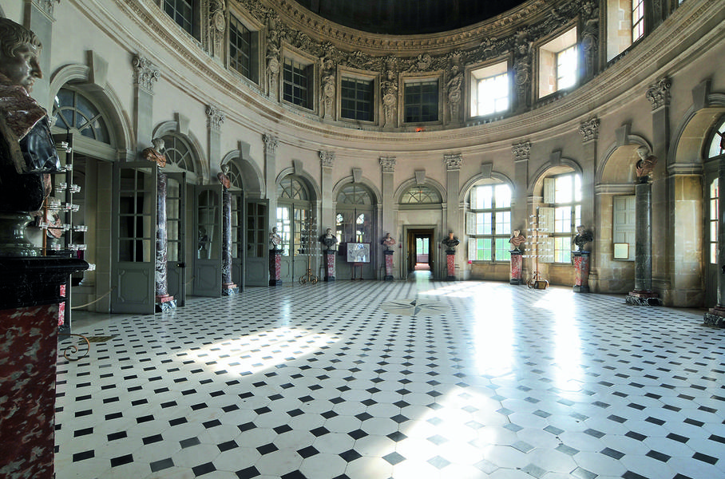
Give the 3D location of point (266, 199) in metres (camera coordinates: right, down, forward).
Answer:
(-3.04, -1.25, 12.26)

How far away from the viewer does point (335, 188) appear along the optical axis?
15.6 metres

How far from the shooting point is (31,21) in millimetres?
5285

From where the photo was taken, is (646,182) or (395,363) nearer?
(395,363)

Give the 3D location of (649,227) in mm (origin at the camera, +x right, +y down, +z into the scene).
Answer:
(6889, -278, 9320)

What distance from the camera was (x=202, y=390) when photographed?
3.87 meters

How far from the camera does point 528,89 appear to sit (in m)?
14.4

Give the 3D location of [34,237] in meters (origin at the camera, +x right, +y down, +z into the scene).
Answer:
(-4.37, -0.03, 5.18)

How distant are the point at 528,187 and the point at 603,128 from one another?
129 inches

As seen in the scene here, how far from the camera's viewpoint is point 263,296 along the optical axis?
1042 centimetres

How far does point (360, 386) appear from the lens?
4012 millimetres

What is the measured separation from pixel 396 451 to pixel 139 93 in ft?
27.0

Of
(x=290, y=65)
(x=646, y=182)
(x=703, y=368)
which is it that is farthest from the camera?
(x=290, y=65)

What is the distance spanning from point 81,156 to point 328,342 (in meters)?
6.47

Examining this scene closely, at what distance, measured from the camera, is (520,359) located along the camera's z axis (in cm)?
489

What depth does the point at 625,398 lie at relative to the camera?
147 inches

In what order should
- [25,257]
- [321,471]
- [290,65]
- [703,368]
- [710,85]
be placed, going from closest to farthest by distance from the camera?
[25,257]
[321,471]
[703,368]
[710,85]
[290,65]

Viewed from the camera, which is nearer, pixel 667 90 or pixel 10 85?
pixel 10 85

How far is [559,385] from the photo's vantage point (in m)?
4.01

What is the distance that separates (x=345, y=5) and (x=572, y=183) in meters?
11.4

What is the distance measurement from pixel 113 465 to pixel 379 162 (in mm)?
14752

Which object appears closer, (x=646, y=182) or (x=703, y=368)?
(x=703, y=368)

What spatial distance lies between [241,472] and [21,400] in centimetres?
130
